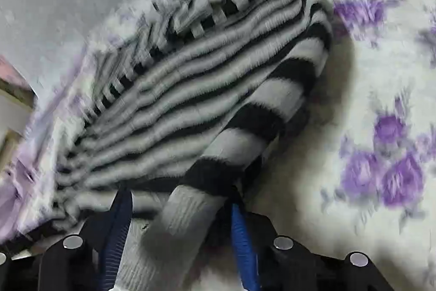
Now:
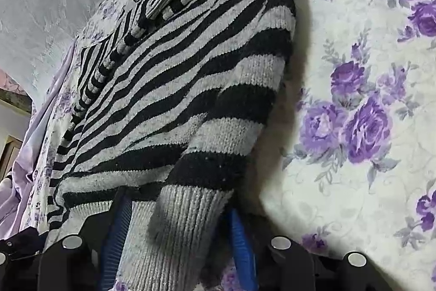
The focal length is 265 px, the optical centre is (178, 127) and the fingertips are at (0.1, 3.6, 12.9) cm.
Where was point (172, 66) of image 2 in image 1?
[207, 91]
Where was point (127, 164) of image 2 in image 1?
[154, 186]
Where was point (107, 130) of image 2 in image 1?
[128, 146]
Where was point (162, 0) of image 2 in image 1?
[195, 17]
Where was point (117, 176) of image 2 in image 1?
[143, 195]
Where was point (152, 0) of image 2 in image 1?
[181, 14]
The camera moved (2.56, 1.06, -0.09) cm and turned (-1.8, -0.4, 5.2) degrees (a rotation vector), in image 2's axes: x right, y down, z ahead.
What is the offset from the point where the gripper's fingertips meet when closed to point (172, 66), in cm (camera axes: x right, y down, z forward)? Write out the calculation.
Match in image 1: (207, 91)
Lens distortion: small
With the camera's turn undone = (207, 91) rotated by (1.8, 0.4, -5.2) degrees = (205, 80)
Parallax in x = 205 - 172 = 33 px
Pixels from centre = 205 - 178 = 27 px
Depth = (focal length * move right - pixels from centre * move ahead) / parallax = (265 * 2.56 - 27 * (-0.09)) / 33 = (678.4 - (-2.43)) / 33 = 680.83 / 33 = 20.6 cm
Right of the camera = (x - centre x) * depth / focal length = (172 - 178) * 20.6 / 265 = -0.5 cm
Down from the camera = (y - centre y) * depth / focal length = (66 - 127) * 20.6 / 265 = -4.7 cm
Offset = (right, down, depth) - fingertips = (-0.5, -4.7, 20.6) - (0.1, 3.6, 12.9) = (-0.6, -8.3, 7.7) cm
Is that point where the fingertips would close? no
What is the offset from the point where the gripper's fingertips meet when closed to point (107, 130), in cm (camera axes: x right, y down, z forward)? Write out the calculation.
Match in image 1: (128, 146)
Lens distortion: too large to triangulate
Depth ~ 26.5 cm
Right of the camera ~ -7.4 cm
Down from the camera ~ 0.3 cm
Offset = (right, down, depth) - fingertips = (-7.4, 0.3, 26.5) - (0.1, 3.6, 12.9) = (-7.5, -3.3, 13.6) cm
Is that point where the fingertips would close? no
